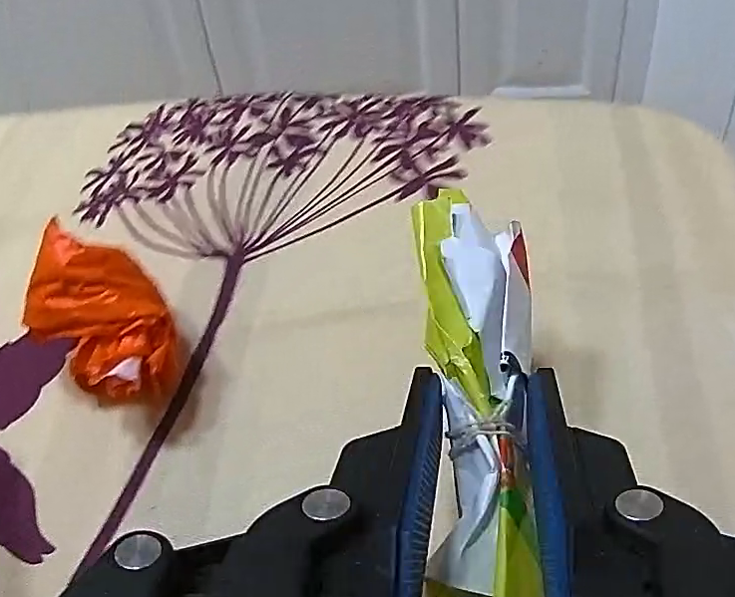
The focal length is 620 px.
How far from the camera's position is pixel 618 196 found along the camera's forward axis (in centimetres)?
19.5

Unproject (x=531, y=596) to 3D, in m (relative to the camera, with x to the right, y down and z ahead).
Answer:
(0.026, 0.052, 0.095)

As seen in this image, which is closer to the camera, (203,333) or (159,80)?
(203,333)

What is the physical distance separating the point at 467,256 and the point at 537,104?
14.0 cm

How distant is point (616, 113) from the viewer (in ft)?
0.738

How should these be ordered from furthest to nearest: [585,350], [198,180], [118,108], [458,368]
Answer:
[118,108] > [198,180] > [585,350] > [458,368]

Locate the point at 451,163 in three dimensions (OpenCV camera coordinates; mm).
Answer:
(30, -49, 218)

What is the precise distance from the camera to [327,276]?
19.2cm

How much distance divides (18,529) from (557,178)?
21.0 centimetres

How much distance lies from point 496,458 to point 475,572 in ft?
0.069

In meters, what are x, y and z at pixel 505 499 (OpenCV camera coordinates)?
(0.023, 0.035, 0.101)

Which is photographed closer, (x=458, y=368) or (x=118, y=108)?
(x=458, y=368)

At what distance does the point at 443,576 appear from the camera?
100 millimetres

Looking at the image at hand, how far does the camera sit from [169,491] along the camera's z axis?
0.154 meters

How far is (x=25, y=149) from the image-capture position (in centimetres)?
27.7

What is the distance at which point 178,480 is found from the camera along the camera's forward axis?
15.6 centimetres

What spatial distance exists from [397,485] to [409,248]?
11.6cm

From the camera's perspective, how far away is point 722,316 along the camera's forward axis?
157 mm

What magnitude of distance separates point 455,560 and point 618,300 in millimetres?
100

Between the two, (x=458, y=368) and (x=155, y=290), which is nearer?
(x=458, y=368)

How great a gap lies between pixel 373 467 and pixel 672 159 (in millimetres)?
175

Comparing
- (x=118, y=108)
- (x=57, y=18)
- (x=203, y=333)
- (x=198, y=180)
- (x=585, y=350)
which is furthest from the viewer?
(x=57, y=18)

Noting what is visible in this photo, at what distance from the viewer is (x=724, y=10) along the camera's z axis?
0.648 m
